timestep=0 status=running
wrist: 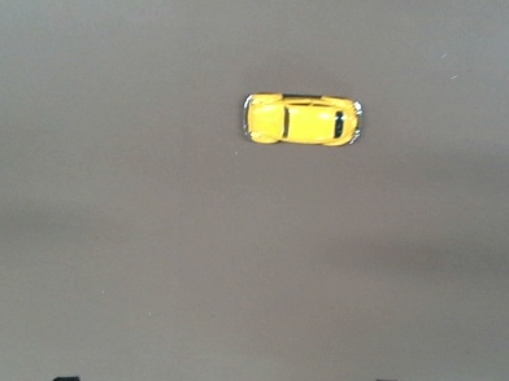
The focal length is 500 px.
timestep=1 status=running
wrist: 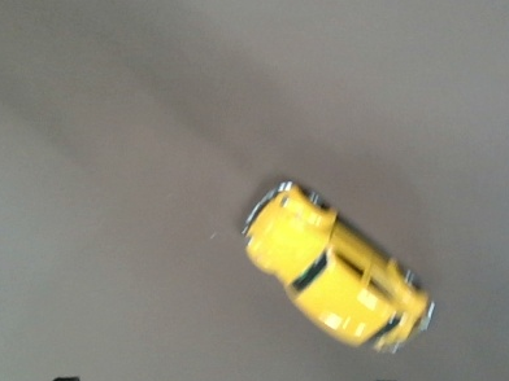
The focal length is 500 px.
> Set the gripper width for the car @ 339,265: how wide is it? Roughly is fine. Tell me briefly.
2 in or so.
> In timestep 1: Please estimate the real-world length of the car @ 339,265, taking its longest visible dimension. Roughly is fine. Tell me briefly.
around 4 in
